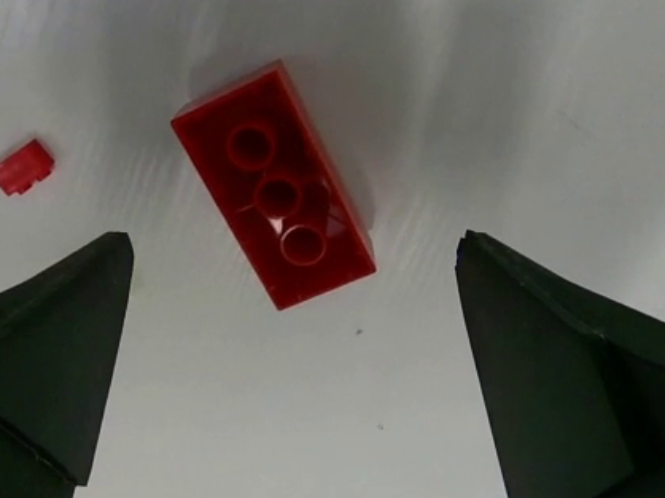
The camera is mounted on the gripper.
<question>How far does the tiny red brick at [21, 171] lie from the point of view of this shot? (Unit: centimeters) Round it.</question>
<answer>Somewhere near 19 cm.</answer>
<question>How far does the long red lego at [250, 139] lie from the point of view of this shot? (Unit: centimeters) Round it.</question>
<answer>Somewhere near 17 cm.</answer>
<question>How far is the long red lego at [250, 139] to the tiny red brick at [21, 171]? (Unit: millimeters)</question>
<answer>They're about 73 mm apart.</answer>
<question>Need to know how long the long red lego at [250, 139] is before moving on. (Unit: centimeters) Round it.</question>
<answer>Around 6 cm, longest side.</answer>
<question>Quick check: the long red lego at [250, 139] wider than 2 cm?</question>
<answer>yep</answer>
